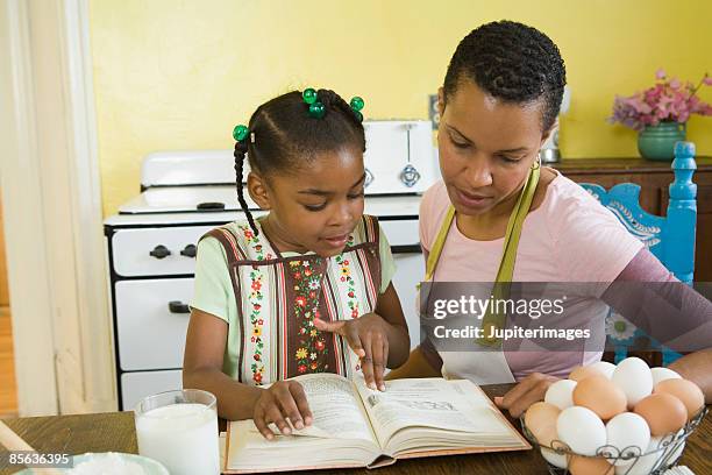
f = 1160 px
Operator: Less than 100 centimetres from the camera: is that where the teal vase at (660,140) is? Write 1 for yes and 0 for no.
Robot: 0
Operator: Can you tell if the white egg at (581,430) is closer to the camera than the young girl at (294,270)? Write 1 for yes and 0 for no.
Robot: 1
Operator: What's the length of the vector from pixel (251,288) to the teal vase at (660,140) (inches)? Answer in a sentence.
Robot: The direct distance between pixel (251,288) and the teal vase at (660,140) works out to 64.8 inches.
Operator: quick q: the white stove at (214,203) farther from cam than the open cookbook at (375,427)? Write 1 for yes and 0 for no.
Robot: 1
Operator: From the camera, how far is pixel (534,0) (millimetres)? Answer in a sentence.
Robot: From the viewpoint of this photo, pixel (534,0) is 3130 millimetres away.
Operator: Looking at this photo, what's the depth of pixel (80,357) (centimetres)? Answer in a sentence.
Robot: Seen from the camera, pixel (80,357) lies at a depth of 313.9 centimetres.
